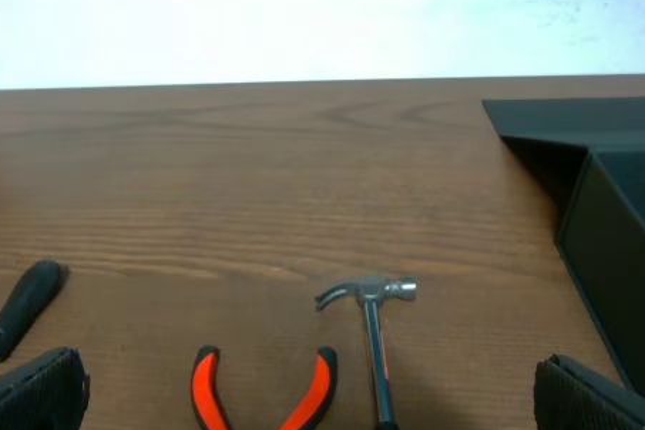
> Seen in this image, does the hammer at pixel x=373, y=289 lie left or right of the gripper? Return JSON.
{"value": "right"}
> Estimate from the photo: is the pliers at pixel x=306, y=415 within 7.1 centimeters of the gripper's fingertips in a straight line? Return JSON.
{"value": false}
